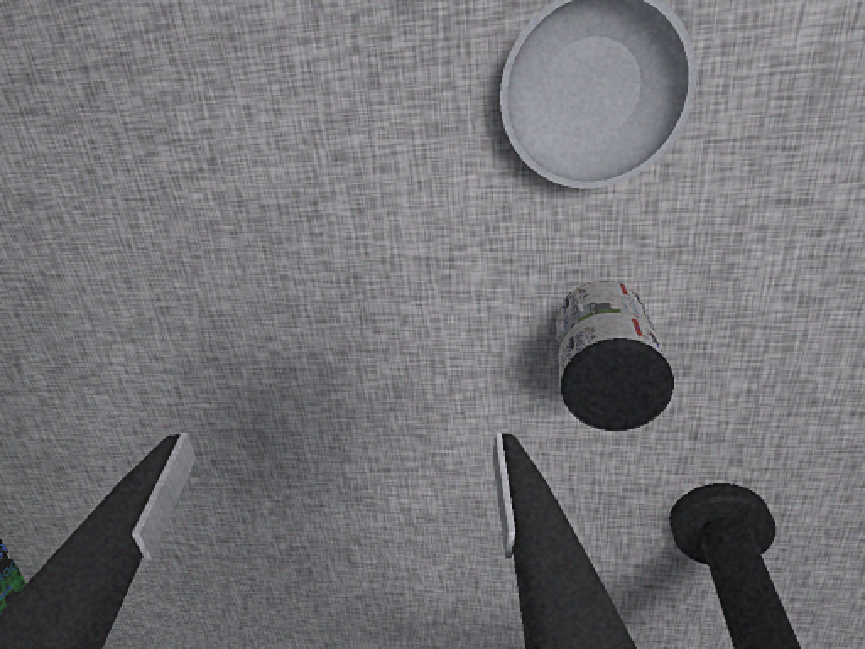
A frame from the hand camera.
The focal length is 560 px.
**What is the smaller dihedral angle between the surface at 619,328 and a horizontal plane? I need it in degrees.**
90

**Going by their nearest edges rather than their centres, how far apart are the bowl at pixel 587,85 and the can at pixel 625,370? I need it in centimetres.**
8

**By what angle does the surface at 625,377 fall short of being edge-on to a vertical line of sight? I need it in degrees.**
90

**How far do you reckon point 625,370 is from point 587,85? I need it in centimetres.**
20

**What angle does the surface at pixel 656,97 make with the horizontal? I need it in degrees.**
40

